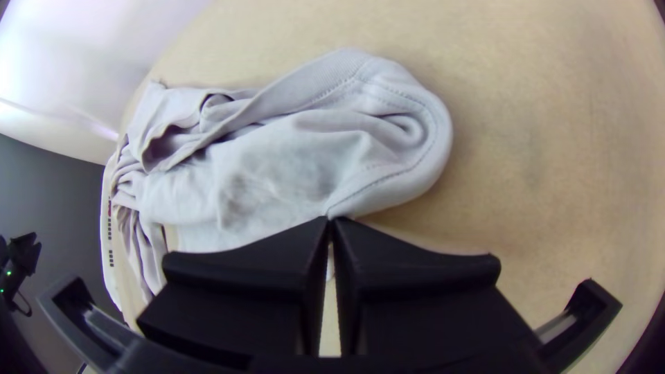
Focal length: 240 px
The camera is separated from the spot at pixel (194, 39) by 30.0cm.
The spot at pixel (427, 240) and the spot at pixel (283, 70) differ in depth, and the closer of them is the spot at pixel (427, 240).
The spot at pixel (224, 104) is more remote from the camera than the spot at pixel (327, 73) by 4.0cm.
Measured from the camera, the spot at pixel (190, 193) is 15.3cm away.
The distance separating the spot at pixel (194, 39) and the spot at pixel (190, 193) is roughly 28.8cm.
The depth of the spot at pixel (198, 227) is 16.9cm.
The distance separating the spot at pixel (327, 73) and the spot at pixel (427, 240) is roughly 9.6cm.
